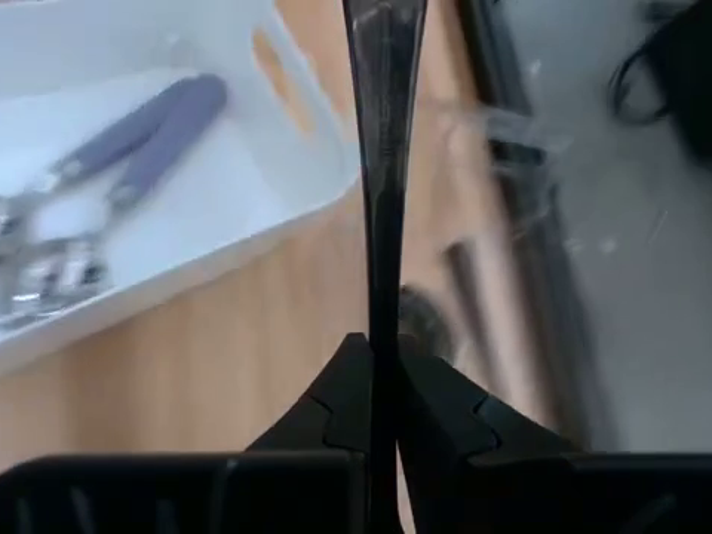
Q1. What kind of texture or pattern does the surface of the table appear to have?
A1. Light wood grain

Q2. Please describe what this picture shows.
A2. A black gripper holds a long, glossy dark object above a light wooden surface, beside a white tray containing a metal tool with purple handles.

Q3. From where this photo was taken, how far away is the spot seen at (378,163)? In centimetres, please.
A3. 9.7 cm

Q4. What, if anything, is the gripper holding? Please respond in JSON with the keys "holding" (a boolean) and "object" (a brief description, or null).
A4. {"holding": true, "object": "long, slender, glossy black object that widens toward the top"}

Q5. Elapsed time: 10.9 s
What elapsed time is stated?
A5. 10.9 s

Q6. Please tell me the depth of the point at (341,263) as seen from the camera. In centimetres, please.
A6. 28.6 cm

